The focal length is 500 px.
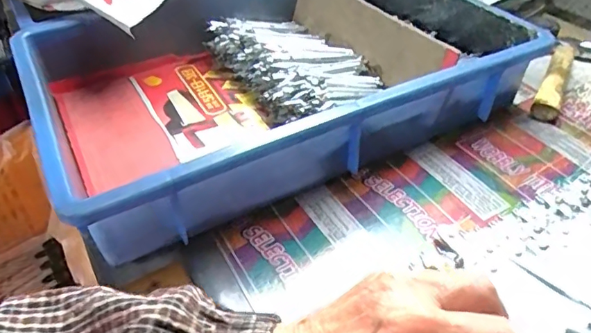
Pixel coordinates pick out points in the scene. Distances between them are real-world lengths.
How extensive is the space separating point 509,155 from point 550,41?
0.350 feet

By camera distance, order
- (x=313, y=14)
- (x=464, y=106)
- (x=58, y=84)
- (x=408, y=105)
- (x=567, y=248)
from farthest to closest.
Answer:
(x=313, y=14) > (x=58, y=84) > (x=464, y=106) > (x=408, y=105) > (x=567, y=248)

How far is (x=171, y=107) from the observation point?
510 millimetres

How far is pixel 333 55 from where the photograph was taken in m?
0.516

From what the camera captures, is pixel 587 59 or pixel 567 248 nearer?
pixel 567 248

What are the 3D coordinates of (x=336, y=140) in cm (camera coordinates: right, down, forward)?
(3.1, -2.0, 39.0)

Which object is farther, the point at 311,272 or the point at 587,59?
the point at 587,59

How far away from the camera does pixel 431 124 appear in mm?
447

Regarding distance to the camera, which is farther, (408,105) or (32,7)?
(32,7)

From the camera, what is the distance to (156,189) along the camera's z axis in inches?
12.48

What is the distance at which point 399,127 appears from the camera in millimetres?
426

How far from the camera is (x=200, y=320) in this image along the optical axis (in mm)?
241

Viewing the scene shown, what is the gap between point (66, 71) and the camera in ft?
1.693

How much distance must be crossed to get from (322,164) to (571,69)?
329 millimetres

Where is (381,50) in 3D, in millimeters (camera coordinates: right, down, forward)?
(85, -115, 499)

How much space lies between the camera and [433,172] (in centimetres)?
43.1

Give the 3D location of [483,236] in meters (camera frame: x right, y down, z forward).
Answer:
(0.135, 0.050, 0.366)

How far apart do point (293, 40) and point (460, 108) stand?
0.187 m

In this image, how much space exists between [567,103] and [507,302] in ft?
0.922

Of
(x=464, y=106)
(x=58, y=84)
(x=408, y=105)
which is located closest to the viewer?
(x=408, y=105)

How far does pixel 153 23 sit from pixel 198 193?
0.252 m

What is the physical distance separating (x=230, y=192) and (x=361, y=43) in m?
0.244

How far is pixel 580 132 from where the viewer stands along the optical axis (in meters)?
0.468
